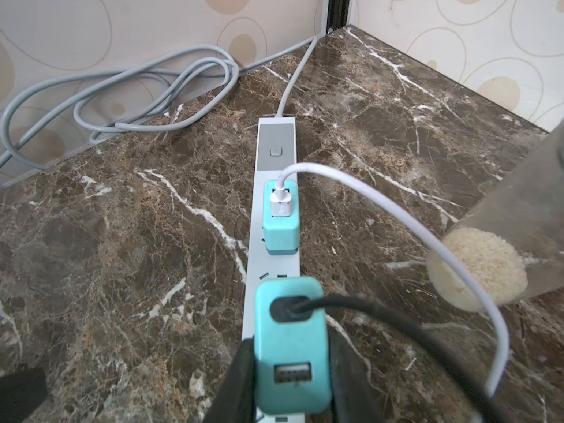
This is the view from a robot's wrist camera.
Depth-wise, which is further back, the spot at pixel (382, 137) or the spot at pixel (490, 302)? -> the spot at pixel (382, 137)
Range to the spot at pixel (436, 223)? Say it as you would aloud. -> twenty-five centimetres
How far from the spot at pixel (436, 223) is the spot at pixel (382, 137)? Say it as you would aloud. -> twelve centimetres
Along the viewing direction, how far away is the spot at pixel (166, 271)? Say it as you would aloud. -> twenty-three centimetres
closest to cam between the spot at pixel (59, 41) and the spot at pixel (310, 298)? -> the spot at pixel (310, 298)
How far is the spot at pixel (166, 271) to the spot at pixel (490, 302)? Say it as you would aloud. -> twenty-four centimetres
